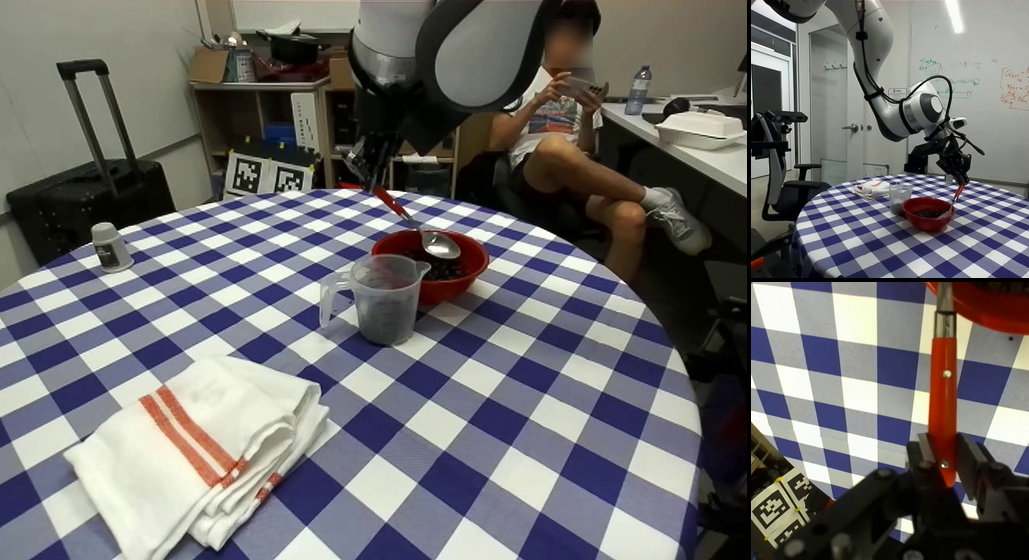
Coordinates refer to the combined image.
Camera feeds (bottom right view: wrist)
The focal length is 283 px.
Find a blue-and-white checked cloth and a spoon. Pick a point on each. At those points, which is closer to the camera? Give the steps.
Blue-and-white checked cloth: at (859, 371), depth ≈ 29.6 cm
Spoon: at (942, 397), depth ≈ 16.0 cm
Comparison: 16.0 < 29.6
Answer: spoon
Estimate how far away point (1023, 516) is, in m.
0.091
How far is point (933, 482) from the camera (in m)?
0.115
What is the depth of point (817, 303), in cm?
25.8
